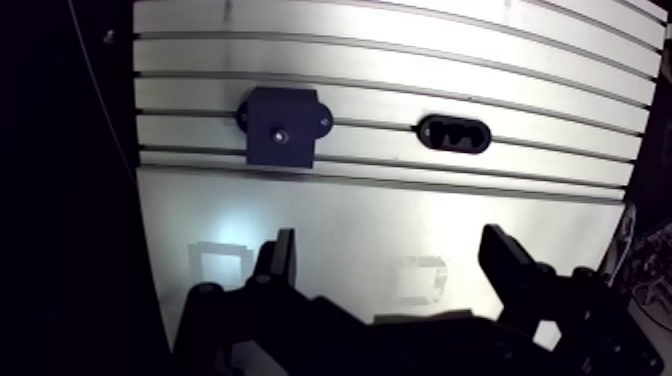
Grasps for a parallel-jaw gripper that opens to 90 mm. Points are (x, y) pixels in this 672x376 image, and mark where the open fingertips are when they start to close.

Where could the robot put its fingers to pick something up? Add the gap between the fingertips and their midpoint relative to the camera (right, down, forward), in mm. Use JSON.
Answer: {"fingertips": [[243, 124], [323, 129]], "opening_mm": 90, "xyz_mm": [-43, -73, 426]}

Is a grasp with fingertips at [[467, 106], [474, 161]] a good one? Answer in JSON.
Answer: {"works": true}

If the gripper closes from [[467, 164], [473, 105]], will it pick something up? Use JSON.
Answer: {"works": true}

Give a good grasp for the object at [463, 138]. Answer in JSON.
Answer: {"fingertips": [[466, 111], [471, 158]]}

